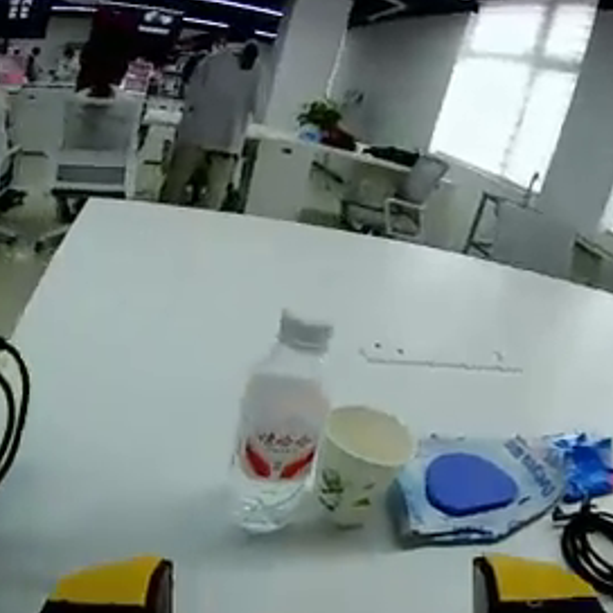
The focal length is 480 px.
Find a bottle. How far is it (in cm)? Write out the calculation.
Position in the image: (287, 404)
Edges: (240, 413), (318, 435)
Span in pixels = √((318 − 240)² + (435 − 413)²) = 81 px
Actual span ≈ 5.2 cm
Distance = focal length × actual span / span in pixels = 480 × 5.2 / 81 = 30.8 cm
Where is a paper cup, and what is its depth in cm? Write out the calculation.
Position in the image: (366, 447)
Edges: (322, 505), (385, 412)
Span in pixels = √((385 − 322)² + (505 − 412)²) = 112 px
Actual span ≈ 9.0 cm
Distance = focal length × actual span / span in pixels = 480 × 9.0 / 112 = 38.6 cm
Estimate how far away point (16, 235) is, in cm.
250.4
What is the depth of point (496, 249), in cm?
183.9
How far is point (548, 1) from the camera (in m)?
2.967
